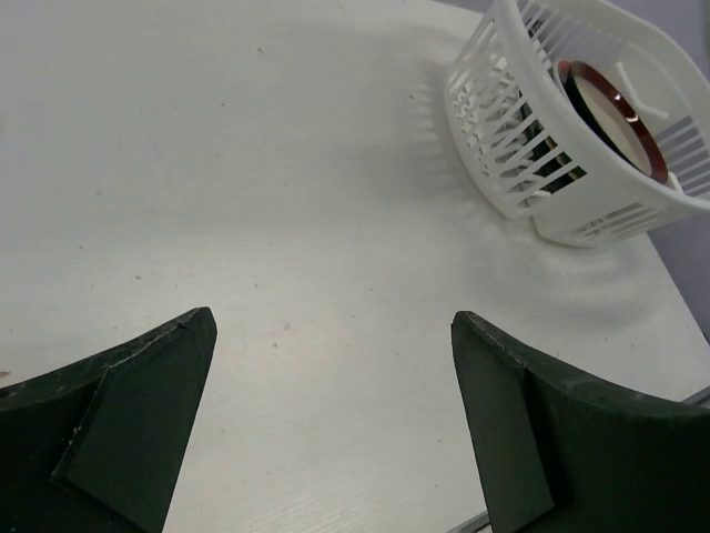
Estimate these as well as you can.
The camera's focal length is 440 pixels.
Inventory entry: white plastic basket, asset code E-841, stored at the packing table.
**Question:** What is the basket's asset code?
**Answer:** E-841

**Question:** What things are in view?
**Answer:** White slotted basket, round red-rimmed item, white table, black gripper fingers

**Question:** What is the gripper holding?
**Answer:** Nothing

**Question:** Which is farther from the spot the photo was taken from, the red-rimmed plate near <610, 107> or the bin near <509, 156>?
**Answer:** The red-rimmed plate

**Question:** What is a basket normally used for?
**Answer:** It is used for holding or carrying items.

